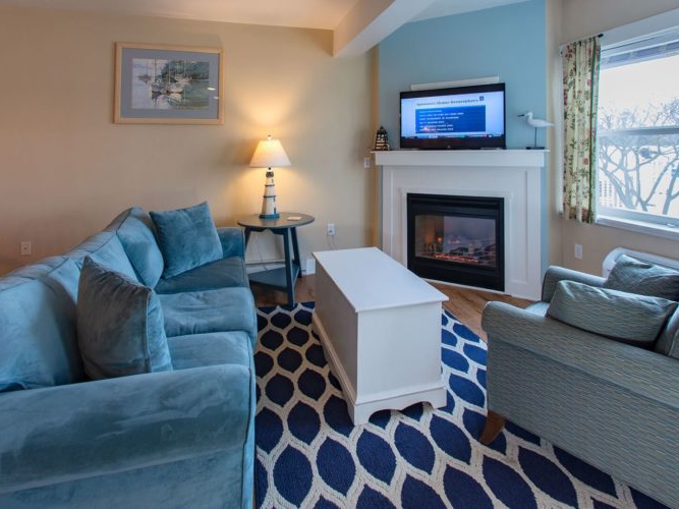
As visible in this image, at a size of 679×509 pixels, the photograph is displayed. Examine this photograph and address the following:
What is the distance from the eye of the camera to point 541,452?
5.37 feet

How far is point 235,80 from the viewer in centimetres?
375

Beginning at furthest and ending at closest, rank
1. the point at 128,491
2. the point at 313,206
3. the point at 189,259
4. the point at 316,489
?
the point at 313,206
the point at 189,259
the point at 316,489
the point at 128,491

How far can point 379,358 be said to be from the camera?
1.84 meters

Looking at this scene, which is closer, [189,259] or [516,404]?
[516,404]

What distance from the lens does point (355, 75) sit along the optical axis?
3.99 meters

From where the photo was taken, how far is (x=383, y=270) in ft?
7.70

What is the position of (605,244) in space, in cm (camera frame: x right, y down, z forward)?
(201, -7, 306)

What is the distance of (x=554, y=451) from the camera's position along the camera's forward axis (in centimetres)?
164

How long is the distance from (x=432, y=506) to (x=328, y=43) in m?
3.82

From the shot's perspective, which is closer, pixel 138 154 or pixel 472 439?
pixel 472 439

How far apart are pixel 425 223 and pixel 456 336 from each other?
4.85 ft

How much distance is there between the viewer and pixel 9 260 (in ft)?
11.8

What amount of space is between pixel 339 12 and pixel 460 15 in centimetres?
103

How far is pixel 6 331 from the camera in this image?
3.58 feet

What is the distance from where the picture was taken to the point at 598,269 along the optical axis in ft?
10.3

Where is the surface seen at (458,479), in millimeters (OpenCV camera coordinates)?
(443, 836, 1513)

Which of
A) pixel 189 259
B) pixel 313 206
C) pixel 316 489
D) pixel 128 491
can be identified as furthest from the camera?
pixel 313 206

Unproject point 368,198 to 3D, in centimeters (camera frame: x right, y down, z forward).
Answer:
(30, -58, 420)

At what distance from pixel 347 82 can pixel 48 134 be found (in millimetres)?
2635

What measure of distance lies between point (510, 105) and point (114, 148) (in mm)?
3383

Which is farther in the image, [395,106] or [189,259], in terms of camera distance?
[395,106]

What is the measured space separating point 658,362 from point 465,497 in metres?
0.77
